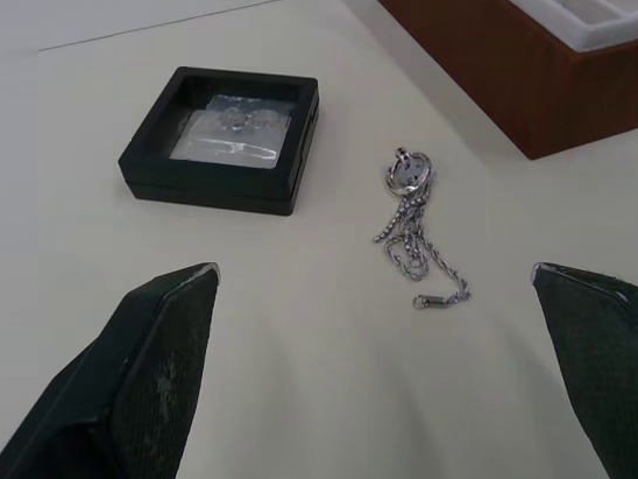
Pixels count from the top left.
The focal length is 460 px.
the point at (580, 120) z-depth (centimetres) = 20.0
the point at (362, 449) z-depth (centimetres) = 13.4
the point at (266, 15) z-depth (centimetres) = 28.6
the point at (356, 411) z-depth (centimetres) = 14.1
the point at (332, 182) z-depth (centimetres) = 20.2
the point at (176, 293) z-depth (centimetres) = 7.8
